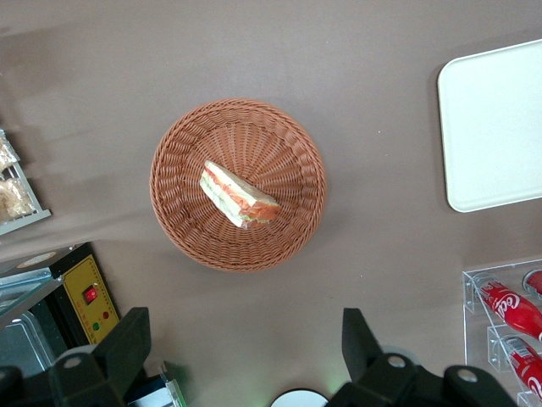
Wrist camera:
ok so the sandwich seen at (238, 195) and the basket seen at (174, 216), which one is further away from the camera in this shot -> the basket
ok so point (136, 315) and point (510, 29), which one is further away from the camera in this shot -> point (510, 29)
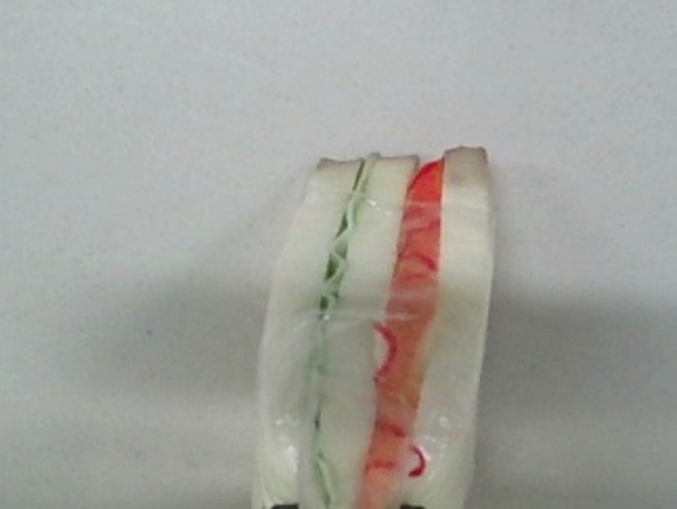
ok so the sandwich seen at (376, 344) and point (3, 476), which one is further away from the camera in this shot -> point (3, 476)
ok so point (669, 501) and point (346, 497), which one is further away from the camera in this shot -> point (669, 501)
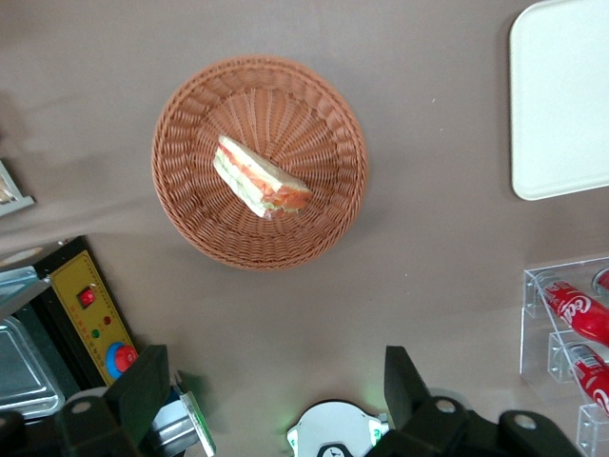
ok so the yellow panel seen at (90, 315) and the sandwich seen at (256, 178), which one is further away from the camera in this shot -> the yellow panel
ok so the basket seen at (190, 114) and point (175, 291), which one is further away from the camera in this shot -> point (175, 291)
